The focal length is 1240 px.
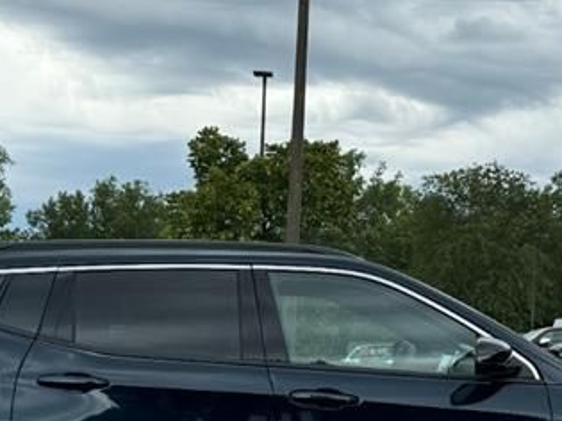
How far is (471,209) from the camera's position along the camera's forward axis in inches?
2440

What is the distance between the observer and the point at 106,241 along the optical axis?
572 centimetres

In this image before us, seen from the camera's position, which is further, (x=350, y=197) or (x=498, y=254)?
(x=498, y=254)

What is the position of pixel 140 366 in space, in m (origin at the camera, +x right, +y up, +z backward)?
(-0.59, -0.65, -5.16)

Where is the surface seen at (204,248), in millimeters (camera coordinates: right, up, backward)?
(-340, -170, -5498)

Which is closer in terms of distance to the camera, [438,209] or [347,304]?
[347,304]

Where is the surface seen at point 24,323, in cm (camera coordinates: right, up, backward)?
(-109, -48, -528)

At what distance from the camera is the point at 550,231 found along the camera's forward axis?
61230mm

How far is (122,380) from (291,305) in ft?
2.65

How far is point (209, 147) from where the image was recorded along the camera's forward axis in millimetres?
33504

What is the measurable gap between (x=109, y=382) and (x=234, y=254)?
805 mm

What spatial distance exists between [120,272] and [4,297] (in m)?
0.51

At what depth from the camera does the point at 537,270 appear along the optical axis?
59.2 metres

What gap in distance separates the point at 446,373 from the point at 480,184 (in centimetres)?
5793

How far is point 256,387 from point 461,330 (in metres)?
0.92

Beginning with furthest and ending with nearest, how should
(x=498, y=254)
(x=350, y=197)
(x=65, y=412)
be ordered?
(x=498, y=254), (x=350, y=197), (x=65, y=412)

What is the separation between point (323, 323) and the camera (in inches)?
213

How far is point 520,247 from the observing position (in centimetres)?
6054

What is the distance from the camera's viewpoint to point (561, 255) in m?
61.1

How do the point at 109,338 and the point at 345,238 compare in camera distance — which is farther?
the point at 345,238

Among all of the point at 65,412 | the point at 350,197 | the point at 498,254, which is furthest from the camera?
the point at 498,254

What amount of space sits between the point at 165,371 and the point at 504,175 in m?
58.7

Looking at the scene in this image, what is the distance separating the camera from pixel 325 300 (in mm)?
5413
